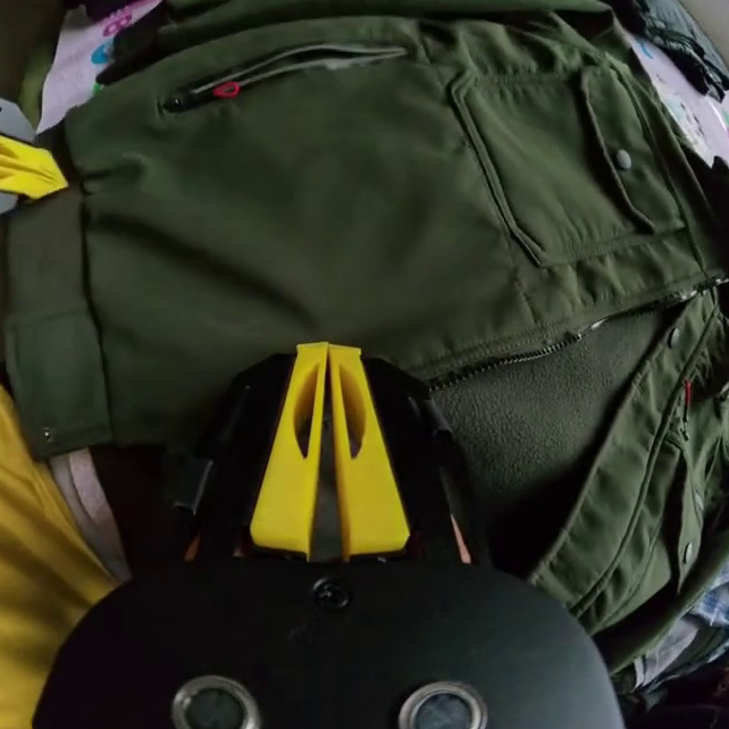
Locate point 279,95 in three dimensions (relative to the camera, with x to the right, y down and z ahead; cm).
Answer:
(-4.3, -15.0, 13.4)

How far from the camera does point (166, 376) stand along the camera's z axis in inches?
5.24

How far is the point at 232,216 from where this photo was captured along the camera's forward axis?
137 millimetres

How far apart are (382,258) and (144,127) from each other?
0.527 feet

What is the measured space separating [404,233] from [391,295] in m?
0.03

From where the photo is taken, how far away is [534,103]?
0.523 feet

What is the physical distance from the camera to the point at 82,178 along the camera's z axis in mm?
117

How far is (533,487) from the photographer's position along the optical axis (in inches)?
6.24

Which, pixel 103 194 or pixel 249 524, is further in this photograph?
pixel 103 194

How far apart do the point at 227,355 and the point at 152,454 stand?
7.0cm

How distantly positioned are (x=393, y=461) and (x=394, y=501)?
11 millimetres

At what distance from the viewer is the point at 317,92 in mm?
136

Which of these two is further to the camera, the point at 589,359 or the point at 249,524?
the point at 589,359

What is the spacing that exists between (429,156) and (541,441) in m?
0.16

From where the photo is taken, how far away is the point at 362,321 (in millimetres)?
140

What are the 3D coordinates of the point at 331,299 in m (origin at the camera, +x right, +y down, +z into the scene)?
(-0.015, -0.030, 0.142)

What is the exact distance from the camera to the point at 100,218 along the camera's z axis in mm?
123

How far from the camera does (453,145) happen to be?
0.15m

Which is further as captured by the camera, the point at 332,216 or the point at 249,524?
the point at 332,216

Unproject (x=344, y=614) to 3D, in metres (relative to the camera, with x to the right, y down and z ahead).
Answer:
(-0.002, 0.041, 0.043)

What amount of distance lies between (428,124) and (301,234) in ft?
0.32
